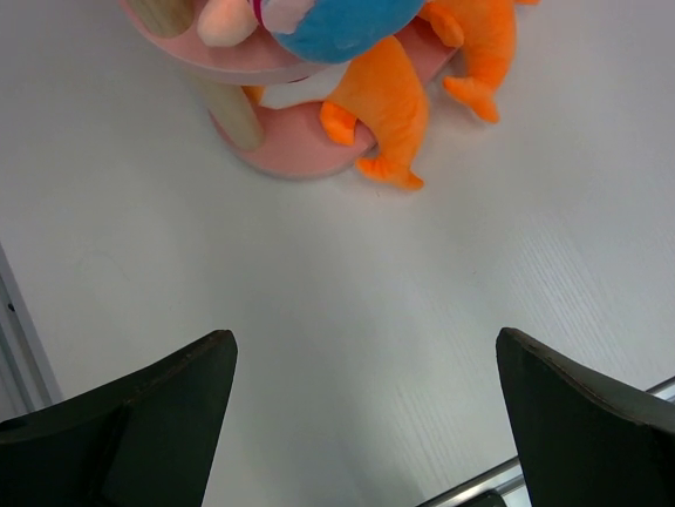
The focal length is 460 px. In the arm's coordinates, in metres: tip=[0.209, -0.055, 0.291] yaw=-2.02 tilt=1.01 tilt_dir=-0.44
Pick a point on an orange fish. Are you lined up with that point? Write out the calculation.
Orange fish: at (380, 93)
Spot straight below the gripper: (373, 345)
Gap right in the picture ≈ 0.008 m
Gap up in the picture ≈ 0.202 m
Picture right, in the arm's axes = (cos(yaw), sin(yaw)) = (cos(-2.02), sin(-2.02)) = (-0.434, -0.901)
Picture up, in the arm's axes = (-sin(yaw), cos(yaw)) = (0.901, -0.434)
Move = gap right × picture right + gap up × picture up = 0.008 × (-0.434, -0.901) + 0.202 × (0.901, -0.434) = (0.179, -0.095) m
Goal = tip + move = (0.209, -0.055) + (0.179, -0.095) = (0.388, -0.150) m
Length of the move = √(0.179² + (-0.095)²) = 0.203 m
Lined up (within 0.02 m)? 0.203 ≥ 0.02, so no
